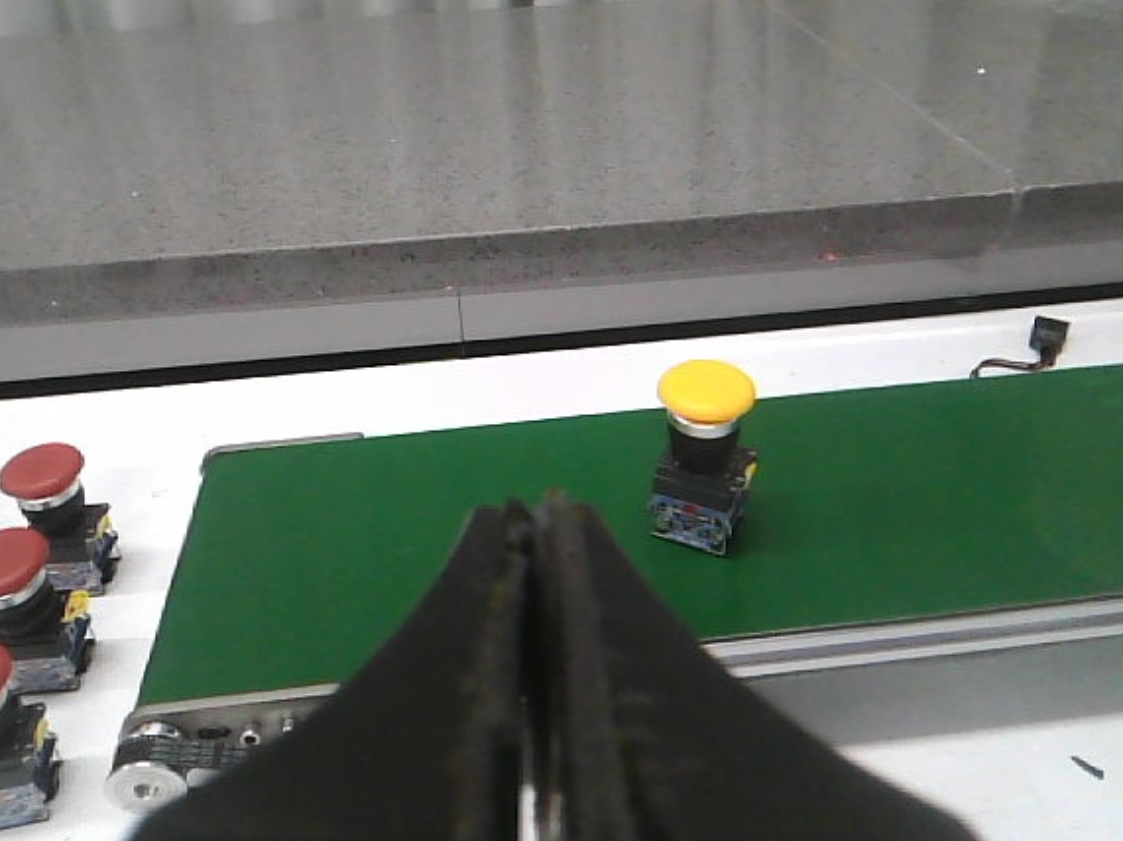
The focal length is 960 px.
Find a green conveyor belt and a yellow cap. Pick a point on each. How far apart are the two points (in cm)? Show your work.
Green conveyor belt: at (954, 498), depth ≈ 42.4 cm
Yellow cap: at (707, 392), depth ≈ 37.4 cm
Difference in the image plane ≈ 12.7 cm
Depth difference = 42.4 - 37.4 = 5.0 cm
Total distance = √(difference in the image plane² + depth difference²) = √(12.7² + 5.0²) = 13.6 cm
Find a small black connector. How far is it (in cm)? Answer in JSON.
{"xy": [1047, 340], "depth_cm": 63.7}
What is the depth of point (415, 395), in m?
0.63
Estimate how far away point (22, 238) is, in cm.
63.8
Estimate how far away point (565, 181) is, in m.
0.69
